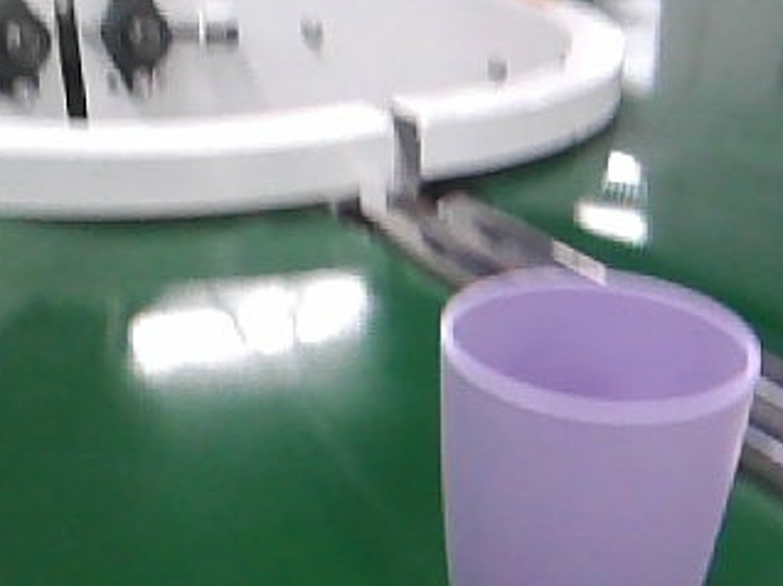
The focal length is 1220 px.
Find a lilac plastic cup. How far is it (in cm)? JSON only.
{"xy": [604, 446], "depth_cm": 26.1}
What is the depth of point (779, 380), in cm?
51.7
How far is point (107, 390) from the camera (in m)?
0.470
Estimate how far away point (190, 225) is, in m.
0.629
